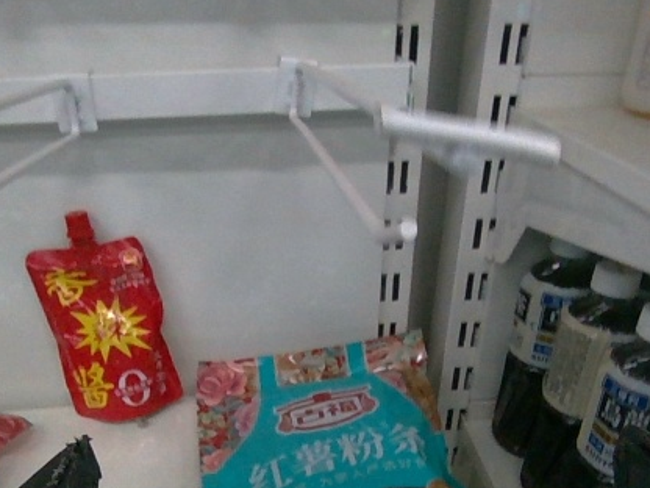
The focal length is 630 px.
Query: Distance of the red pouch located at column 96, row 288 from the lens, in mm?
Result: 489 mm
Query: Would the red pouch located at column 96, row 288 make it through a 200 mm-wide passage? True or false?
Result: true
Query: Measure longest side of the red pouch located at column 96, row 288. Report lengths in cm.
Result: 17.4 cm
